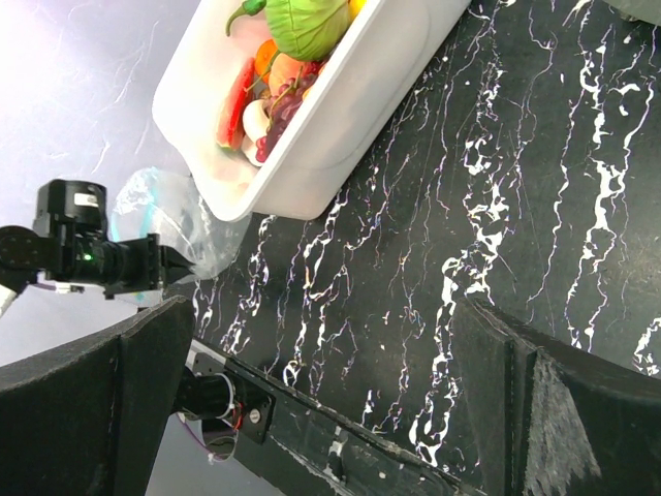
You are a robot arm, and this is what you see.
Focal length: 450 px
<question>The white rectangular plastic bin at x=399, y=30 within 100 centimetres of the fingers' ends? Answer yes or no.</question>
<answer>yes</answer>
